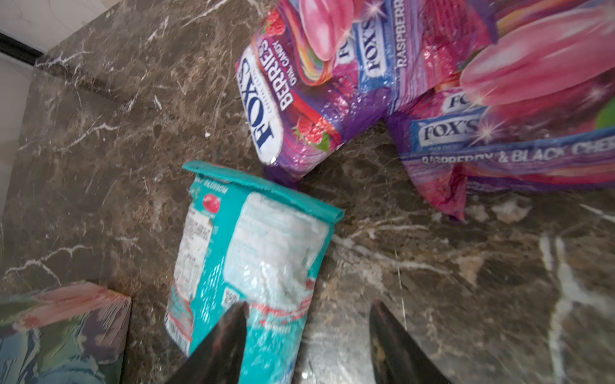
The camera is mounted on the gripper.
### Should the bag seen at x=515, y=127 go left or right, in this view, to end up in line with the gripper?
1) right
2) left
2

### What camera-frame translation would place the teal packet seen at x=259, y=229 exactly where the bag seen at x=515, y=127 is (left/right, up/down, forward/back)?
1) 12 cm left, 5 cm up, 4 cm back
2) 12 cm right, 5 cm up, 4 cm back
3) 12 cm left, 5 cm down, 4 cm back
4) 12 cm right, 5 cm down, 4 cm back
2

